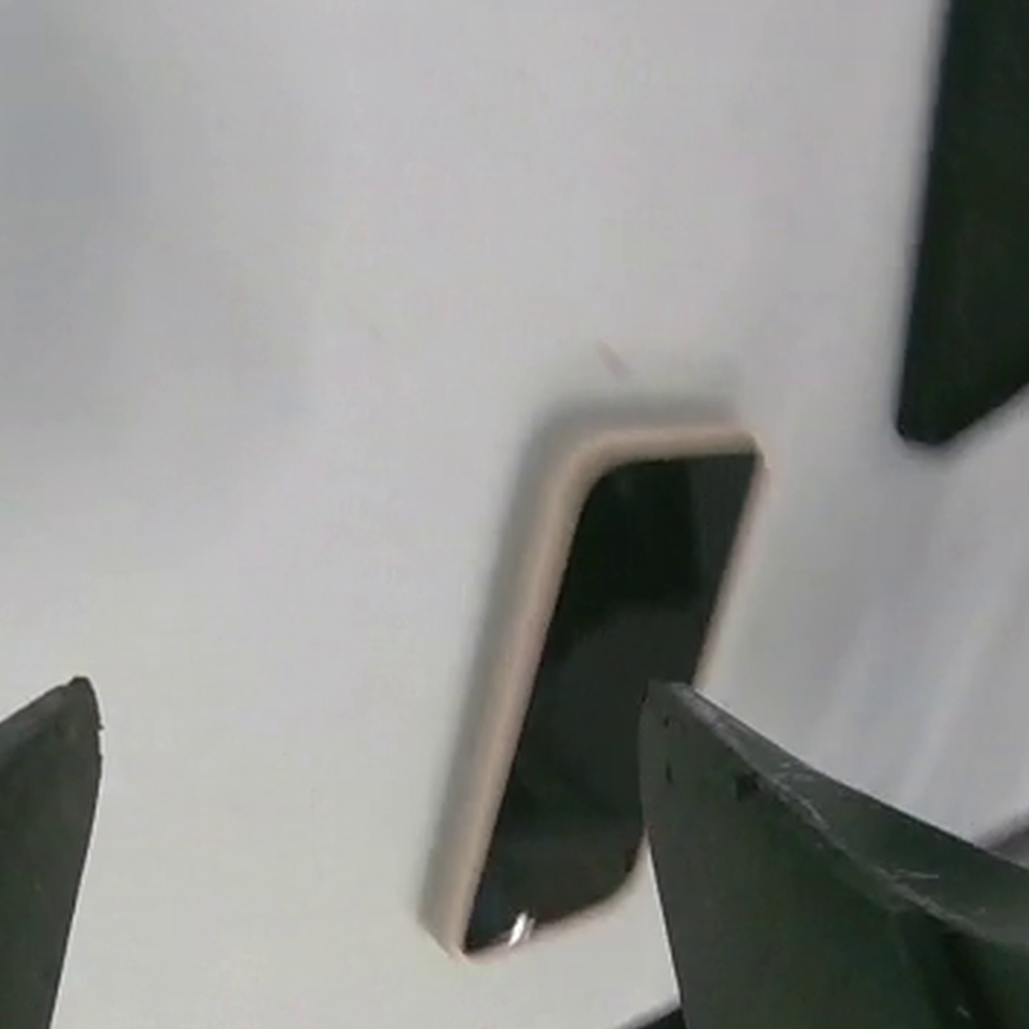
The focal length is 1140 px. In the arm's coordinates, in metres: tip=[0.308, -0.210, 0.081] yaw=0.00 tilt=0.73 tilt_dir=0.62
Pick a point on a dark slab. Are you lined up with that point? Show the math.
Dark slab: pixel (1021, 149)
Going straight down, the gripper lands at: (125, 523)
Offset right in the image ≈ 0.269 m
Offset up in the image ≈ 0.044 m
Image right, in the arm's axes = (cos(yaw), sin(yaw)) = (cos(0.00), sin(0.00)) = (1.000, 0.000)
Image up, in the arm's axes = (-sin(yaw), cos(yaw)) = (0.000, 1.000)
Move = offset right * image right + offset up * image up = 0.269 * (1.000, 0.000) + 0.044 * (0.000, 1.000) = (0.269, 0.044) m
Target = tip + move = (0.308, -0.210) + (0.269, 0.044) = (0.577, -0.166) m
Length of the move = sqrt(0.269^2 + 0.044^2) = 0.273 m
Lined up (within 0.02 m)? 0.273 >= 0.02, so no
